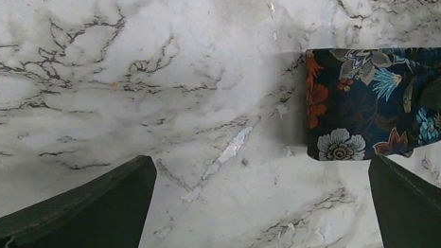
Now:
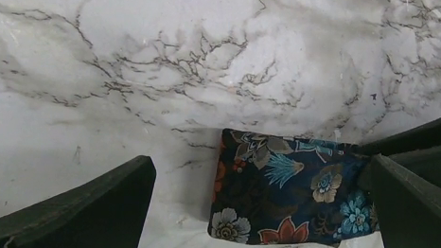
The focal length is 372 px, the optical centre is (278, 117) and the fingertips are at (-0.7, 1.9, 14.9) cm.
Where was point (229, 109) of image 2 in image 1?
[119, 112]
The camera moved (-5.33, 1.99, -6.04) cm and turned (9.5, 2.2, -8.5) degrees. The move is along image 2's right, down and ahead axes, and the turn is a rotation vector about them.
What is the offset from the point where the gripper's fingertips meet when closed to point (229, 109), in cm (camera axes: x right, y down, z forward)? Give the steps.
Same point in image 1: (119, 112)
Lens distortion: small
Without the rotation = (119, 112) rotated by (-9.5, -2.2, 8.5) degrees = (99, 149)
Disparity in x = 99 - 229 = -130 px
Pixels from centre = 99 - 278 = -179 px
Depth = (focal length * move right - pixels from centre * move ahead) / disparity = (372 * (-5.33) - (-179) * (-6.04)) / (-130) = (-1982.76 - 1081.16) / (-130) = -3063.92 / (-130) = 23.6 cm
Right of the camera = (x - centre x) * depth / focal length = (229 - 278) * 23.6 / 372 = -3.1 cm
Down from the camera = (y - centre y) * depth / focal length = (109 - 117) * 23.6 / 372 = -0.5 cm
Offset = (right, down, depth) - fingertips = (-3.1, -0.5, 23.6) - (-0.7, 1.9, 14.9) = (-2.4, -2.4, 8.7) cm
Between the fingers? no
